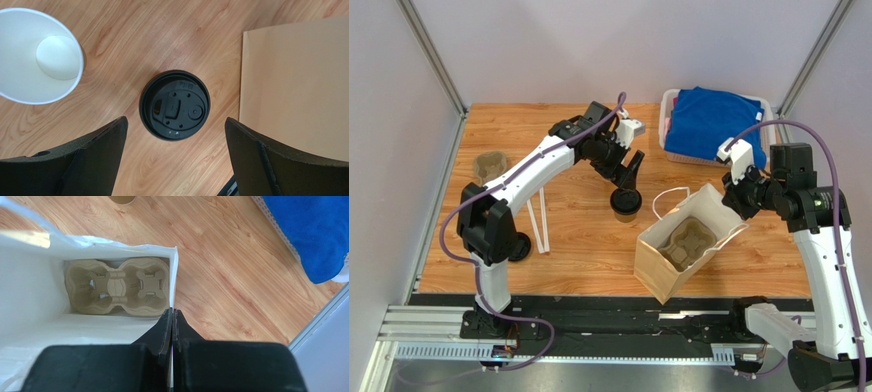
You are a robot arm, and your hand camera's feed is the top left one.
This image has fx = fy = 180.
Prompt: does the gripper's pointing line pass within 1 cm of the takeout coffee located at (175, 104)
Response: no

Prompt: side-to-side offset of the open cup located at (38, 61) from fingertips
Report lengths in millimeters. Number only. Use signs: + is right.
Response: -190

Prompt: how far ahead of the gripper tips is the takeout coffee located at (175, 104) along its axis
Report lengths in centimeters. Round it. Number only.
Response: 4

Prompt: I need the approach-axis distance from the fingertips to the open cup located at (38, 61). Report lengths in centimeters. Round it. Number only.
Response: 11

